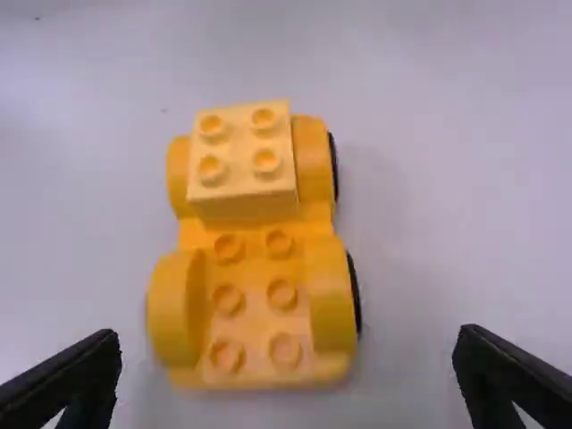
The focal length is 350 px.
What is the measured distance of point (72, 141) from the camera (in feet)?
0.573

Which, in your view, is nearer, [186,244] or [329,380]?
[329,380]

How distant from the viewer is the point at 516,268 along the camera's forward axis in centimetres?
12.0

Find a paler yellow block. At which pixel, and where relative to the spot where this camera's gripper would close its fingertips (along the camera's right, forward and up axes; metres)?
(242, 164), offset (-0.014, 0.010, 0.051)

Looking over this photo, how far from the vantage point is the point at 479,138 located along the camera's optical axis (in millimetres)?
148

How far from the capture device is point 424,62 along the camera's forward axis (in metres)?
0.174

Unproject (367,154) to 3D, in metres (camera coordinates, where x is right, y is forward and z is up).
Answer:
(0.035, 0.151, 0.028)

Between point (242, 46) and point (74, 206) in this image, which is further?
point (242, 46)

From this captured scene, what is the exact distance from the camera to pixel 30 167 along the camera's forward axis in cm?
16.9

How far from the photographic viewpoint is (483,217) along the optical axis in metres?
0.131

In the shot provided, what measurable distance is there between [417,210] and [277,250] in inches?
2.44

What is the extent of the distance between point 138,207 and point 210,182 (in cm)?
6.5

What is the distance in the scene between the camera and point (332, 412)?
4.17 inches

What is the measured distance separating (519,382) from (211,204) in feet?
0.281

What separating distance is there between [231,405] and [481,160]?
13.2 centimetres

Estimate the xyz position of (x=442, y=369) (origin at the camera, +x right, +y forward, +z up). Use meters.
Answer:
(0.048, 0.108, -0.047)

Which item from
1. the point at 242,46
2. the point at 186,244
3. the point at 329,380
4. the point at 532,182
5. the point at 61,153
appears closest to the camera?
the point at 329,380

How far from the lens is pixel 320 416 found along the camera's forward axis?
0.106 m
